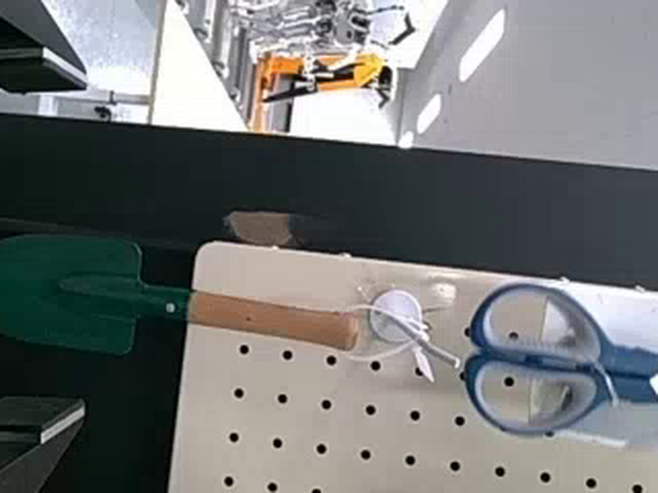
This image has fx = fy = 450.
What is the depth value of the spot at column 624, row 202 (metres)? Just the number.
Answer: 0.274
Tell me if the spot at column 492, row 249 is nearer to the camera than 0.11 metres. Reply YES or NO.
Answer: NO
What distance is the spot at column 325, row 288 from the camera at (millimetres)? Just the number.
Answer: 240
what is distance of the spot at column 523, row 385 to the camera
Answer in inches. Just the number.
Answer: 9.3
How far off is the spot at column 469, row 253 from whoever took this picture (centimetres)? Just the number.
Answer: 27.2
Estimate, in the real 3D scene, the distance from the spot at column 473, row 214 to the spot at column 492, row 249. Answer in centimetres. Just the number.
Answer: 2.3
